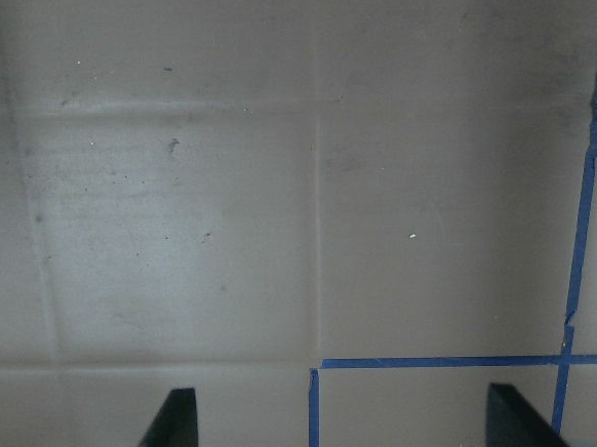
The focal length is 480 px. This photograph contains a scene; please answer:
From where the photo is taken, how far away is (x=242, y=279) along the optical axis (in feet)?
1.387

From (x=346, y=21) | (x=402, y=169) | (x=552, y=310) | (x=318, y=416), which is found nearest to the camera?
(x=346, y=21)

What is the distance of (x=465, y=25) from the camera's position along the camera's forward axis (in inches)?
14.72

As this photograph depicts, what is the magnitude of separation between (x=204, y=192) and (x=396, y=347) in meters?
0.222

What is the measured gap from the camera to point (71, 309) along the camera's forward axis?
0.431m

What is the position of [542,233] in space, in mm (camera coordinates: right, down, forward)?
(211, 8, 410)

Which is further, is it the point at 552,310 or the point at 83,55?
the point at 552,310

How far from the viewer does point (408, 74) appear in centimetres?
38.3

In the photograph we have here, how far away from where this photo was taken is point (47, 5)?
37.6 centimetres

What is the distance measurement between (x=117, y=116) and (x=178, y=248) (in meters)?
0.121

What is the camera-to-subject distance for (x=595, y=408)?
447 mm

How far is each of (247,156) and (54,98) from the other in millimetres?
163

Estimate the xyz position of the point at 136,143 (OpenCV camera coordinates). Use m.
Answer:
(-0.134, -0.067, 0.397)

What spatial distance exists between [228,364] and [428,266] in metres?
0.204

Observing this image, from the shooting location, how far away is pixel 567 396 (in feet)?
1.459

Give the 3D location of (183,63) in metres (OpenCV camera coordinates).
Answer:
(-0.092, -0.129, 0.383)

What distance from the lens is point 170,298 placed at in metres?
0.428

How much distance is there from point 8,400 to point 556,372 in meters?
0.517

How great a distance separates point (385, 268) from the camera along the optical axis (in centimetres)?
41.9

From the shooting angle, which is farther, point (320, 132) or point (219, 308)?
point (219, 308)

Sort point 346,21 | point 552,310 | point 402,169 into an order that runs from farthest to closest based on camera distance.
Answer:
point 552,310 > point 402,169 > point 346,21

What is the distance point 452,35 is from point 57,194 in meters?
0.351

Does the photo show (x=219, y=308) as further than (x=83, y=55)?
Yes
